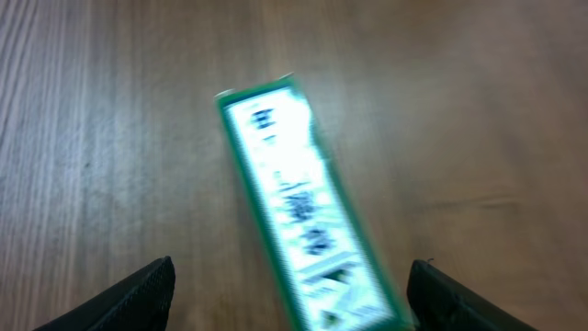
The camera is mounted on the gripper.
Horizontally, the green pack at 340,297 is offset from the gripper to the right.
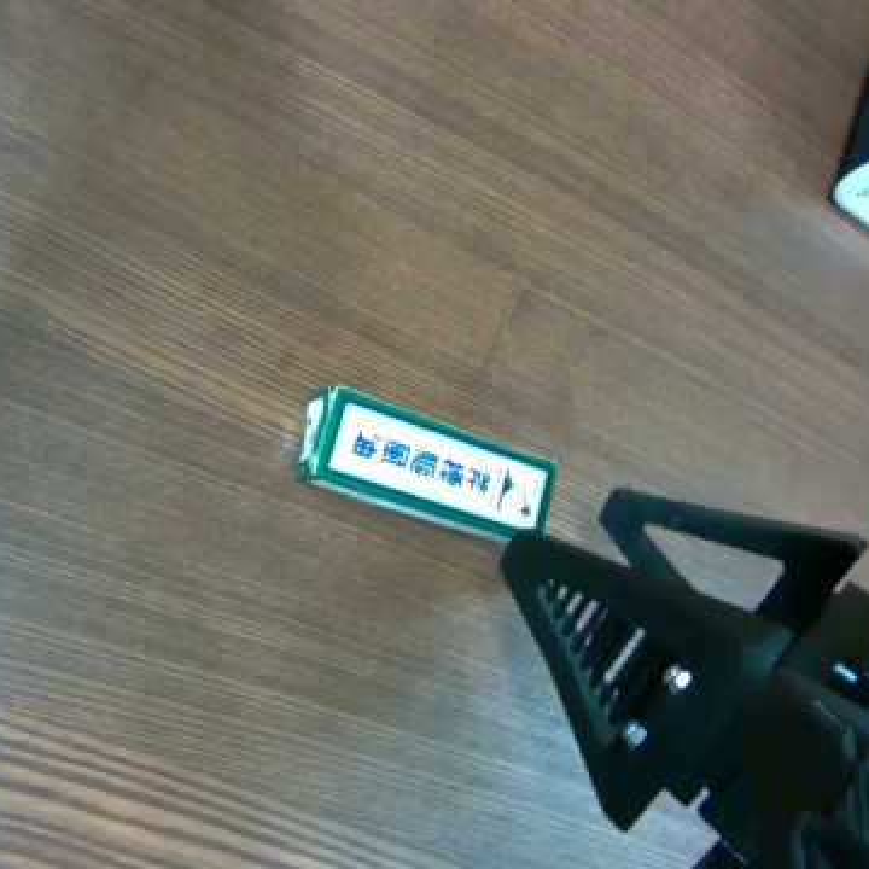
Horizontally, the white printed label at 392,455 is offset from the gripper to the right.
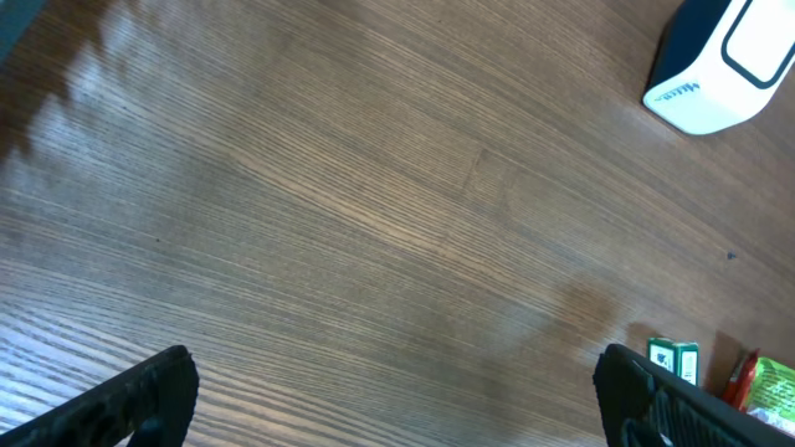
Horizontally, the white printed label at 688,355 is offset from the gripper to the right.
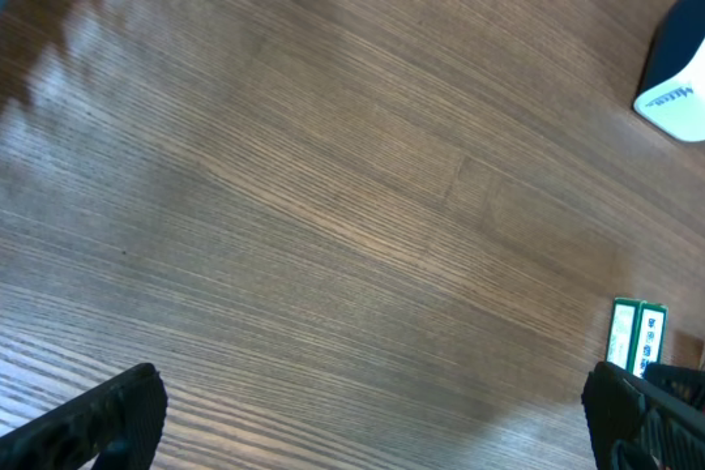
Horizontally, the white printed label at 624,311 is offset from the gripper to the right.
